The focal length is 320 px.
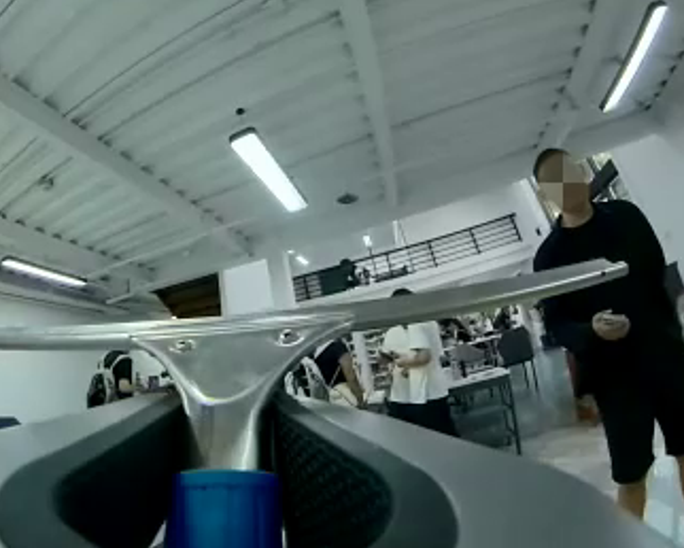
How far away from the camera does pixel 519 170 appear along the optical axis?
3712 millimetres

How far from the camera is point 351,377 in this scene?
2511 mm

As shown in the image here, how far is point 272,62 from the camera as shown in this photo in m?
1.711

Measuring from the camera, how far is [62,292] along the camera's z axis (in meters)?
3.744

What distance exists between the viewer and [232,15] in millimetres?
1321

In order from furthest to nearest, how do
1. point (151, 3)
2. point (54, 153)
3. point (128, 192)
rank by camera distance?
point (128, 192), point (54, 153), point (151, 3)

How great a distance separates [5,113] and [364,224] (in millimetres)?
3651

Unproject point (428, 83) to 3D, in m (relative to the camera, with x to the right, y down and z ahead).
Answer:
(0.718, -1.388, 2.276)

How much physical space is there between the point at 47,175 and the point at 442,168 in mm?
3995

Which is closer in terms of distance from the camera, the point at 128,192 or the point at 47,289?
the point at 128,192

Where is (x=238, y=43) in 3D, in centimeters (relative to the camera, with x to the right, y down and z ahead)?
(-50.4, -131.3, 149.7)

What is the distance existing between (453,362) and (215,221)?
9.704 feet

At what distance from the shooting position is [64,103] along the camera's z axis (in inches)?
53.18

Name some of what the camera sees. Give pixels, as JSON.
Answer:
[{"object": "bar", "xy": [275, 330]}]

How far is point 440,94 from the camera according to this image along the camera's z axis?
95.78 inches

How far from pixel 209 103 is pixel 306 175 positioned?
1.324 meters

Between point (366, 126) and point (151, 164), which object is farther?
point (366, 126)

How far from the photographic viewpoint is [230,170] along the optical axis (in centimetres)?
261.5
